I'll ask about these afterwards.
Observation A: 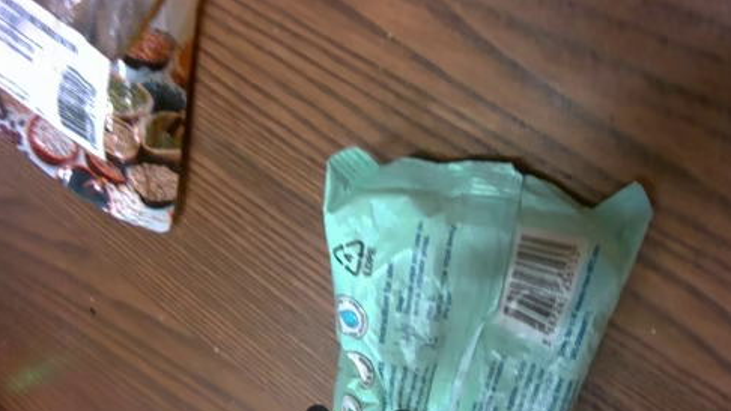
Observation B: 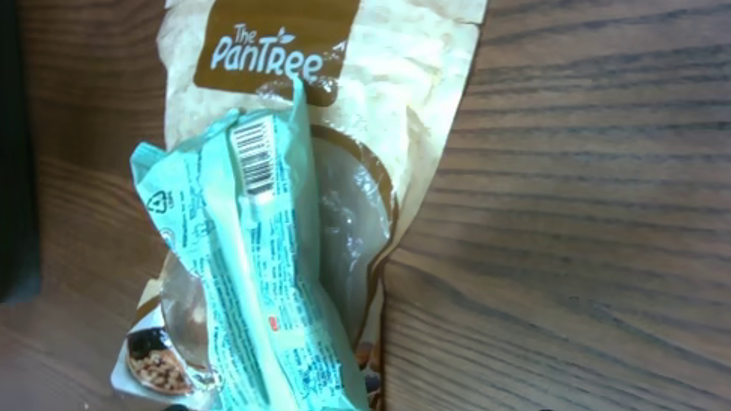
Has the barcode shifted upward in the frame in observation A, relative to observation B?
no
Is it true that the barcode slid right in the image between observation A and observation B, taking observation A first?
no
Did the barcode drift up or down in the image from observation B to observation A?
down
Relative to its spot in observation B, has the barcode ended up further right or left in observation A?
right
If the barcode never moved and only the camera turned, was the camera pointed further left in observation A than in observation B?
yes
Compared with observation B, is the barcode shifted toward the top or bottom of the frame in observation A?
bottom
